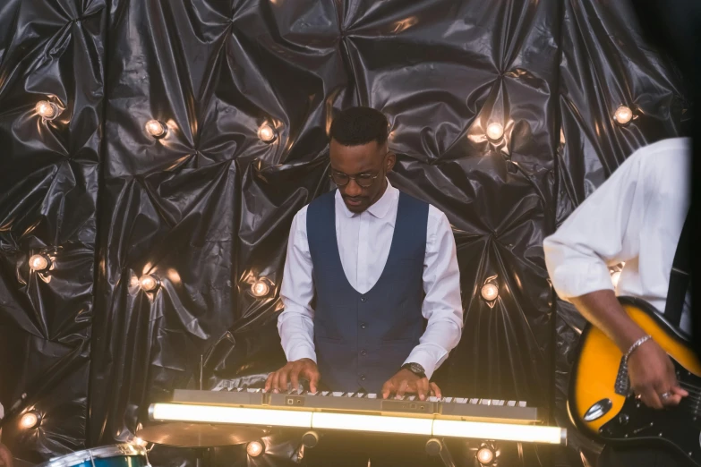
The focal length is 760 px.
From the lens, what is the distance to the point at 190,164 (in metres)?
3.60

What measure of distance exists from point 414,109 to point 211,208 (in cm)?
104

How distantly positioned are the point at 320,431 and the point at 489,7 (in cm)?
214

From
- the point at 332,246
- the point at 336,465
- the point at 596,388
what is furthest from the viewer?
the point at 332,246

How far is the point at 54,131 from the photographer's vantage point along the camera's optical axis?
364cm

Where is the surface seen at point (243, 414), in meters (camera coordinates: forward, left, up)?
(2.07, 0.29, -0.49)

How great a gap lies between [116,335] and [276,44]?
5.09 ft

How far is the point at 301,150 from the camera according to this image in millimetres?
3521

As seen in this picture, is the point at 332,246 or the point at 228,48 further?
the point at 228,48

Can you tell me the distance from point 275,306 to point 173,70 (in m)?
1.21

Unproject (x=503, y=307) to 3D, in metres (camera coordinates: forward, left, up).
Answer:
(3.38, -0.68, -0.33)

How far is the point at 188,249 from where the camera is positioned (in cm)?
358

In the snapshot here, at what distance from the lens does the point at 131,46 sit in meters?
3.61

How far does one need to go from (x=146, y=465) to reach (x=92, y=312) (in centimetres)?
141

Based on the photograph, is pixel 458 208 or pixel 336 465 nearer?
pixel 336 465

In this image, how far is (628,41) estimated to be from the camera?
330 cm

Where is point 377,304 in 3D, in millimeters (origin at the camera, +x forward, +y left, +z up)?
(2914, -102, -271)

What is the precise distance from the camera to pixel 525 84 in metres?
3.40

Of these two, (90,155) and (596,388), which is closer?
(596,388)

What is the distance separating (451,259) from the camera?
9.73 feet

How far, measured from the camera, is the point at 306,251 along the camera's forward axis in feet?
9.95

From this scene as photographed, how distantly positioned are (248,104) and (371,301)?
48.2 inches

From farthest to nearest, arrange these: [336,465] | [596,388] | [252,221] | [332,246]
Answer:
1. [252,221]
2. [332,246]
3. [336,465]
4. [596,388]
